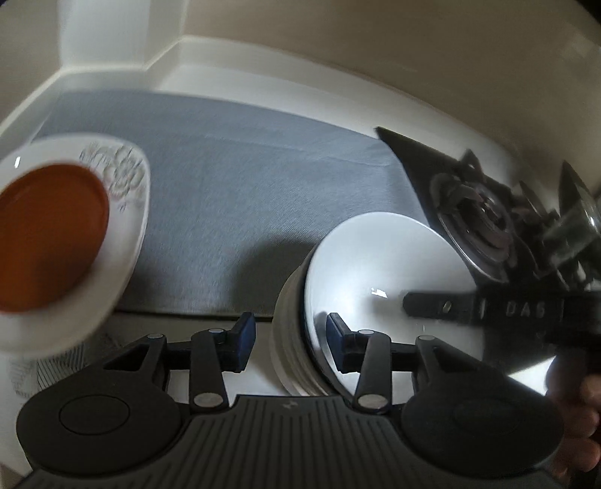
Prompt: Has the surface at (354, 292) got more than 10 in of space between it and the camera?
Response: No.

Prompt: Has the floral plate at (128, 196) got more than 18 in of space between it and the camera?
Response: No.

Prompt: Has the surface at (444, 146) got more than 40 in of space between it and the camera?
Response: No.

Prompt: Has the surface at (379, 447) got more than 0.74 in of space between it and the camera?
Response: Yes.

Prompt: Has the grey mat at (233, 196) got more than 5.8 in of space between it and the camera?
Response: Yes.

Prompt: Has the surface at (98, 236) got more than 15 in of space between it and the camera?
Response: No.

